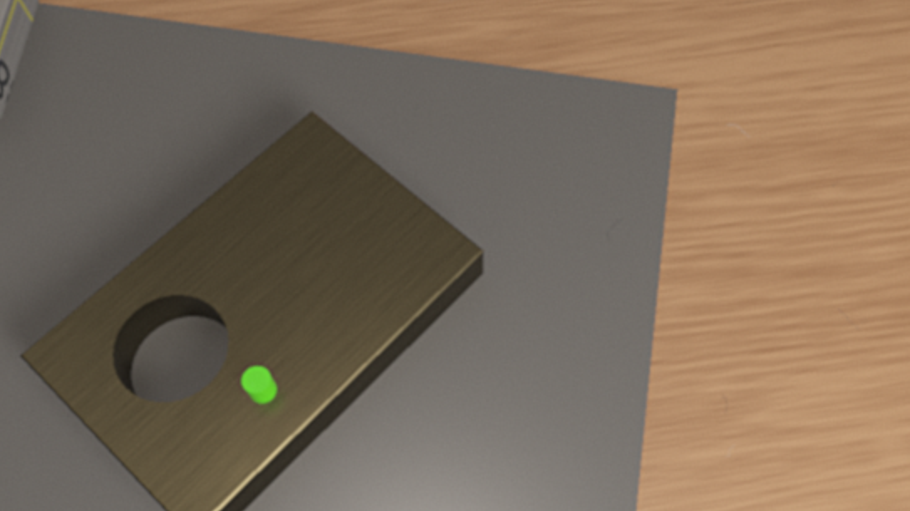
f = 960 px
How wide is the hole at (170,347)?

About 33 millimetres

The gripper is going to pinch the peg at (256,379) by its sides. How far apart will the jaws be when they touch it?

About 8 millimetres

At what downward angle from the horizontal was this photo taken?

About 63 deg

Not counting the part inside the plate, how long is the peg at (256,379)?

About 9 millimetres

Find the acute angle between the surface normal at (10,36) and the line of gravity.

About 90 deg

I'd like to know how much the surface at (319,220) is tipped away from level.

About 0 deg

